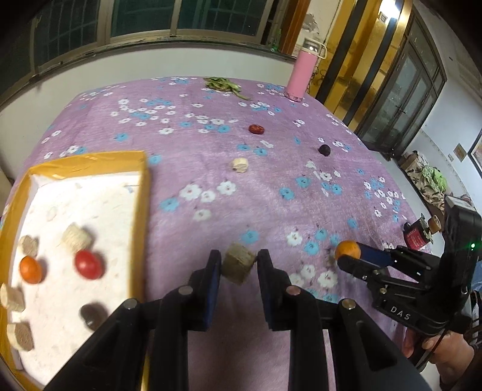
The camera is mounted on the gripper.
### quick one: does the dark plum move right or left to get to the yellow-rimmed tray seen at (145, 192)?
Left

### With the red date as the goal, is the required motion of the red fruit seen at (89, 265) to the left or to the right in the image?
Right

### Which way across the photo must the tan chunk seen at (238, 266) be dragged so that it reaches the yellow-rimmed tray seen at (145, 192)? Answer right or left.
Left

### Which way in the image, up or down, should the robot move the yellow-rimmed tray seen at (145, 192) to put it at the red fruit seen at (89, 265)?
Down

